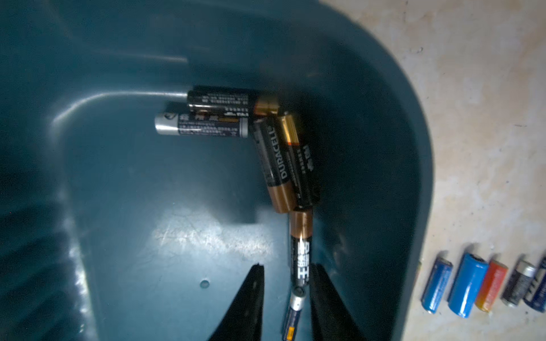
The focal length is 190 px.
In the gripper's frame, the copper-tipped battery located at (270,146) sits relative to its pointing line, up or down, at two inches up.
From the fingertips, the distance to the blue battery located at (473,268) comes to seven inches.
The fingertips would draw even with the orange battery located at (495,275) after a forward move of two inches.
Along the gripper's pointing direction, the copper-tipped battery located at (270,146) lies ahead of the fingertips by one inch.
